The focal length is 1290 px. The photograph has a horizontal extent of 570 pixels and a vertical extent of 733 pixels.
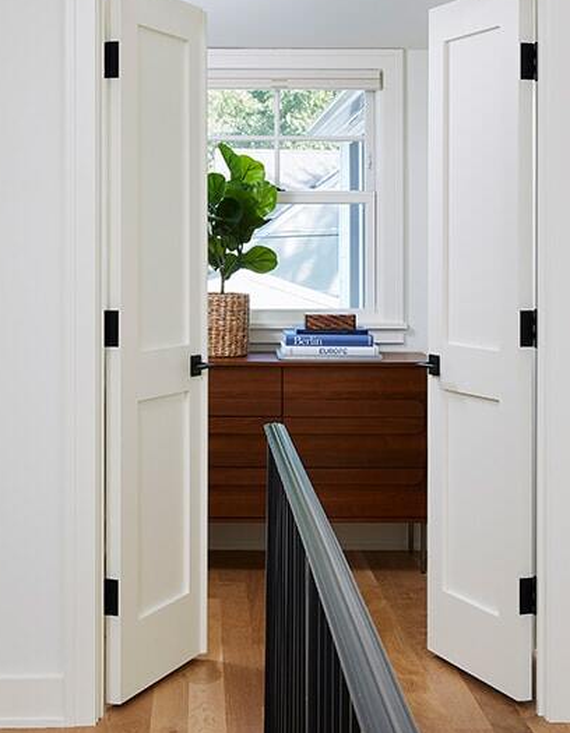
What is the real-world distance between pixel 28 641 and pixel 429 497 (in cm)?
131

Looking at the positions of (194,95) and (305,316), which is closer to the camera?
(194,95)

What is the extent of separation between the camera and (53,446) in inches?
137

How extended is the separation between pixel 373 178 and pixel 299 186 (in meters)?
0.32

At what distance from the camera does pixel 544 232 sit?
138 inches

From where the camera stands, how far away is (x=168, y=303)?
381 cm

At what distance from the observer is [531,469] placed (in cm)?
362

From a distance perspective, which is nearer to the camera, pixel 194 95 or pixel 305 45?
pixel 194 95

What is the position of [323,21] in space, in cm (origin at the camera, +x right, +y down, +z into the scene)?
(16, -145, 541)

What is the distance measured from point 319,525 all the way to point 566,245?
1.96 metres

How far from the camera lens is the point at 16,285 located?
3.44m

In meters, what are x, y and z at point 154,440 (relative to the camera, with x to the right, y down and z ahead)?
(-0.38, 0.22, 3.77)

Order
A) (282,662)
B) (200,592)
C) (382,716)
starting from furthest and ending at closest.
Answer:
(200,592)
(282,662)
(382,716)

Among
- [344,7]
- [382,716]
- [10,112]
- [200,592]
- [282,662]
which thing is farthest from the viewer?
[344,7]

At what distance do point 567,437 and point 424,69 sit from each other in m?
2.53

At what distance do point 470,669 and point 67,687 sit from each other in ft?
3.94

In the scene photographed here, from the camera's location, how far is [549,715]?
140 inches

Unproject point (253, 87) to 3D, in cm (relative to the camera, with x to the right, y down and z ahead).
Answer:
(-14, -121, 555)

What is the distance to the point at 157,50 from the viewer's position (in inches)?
146

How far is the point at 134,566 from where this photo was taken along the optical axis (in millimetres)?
3663

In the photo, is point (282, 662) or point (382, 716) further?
point (282, 662)

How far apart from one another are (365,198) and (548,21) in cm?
219

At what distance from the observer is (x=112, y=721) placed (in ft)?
11.6
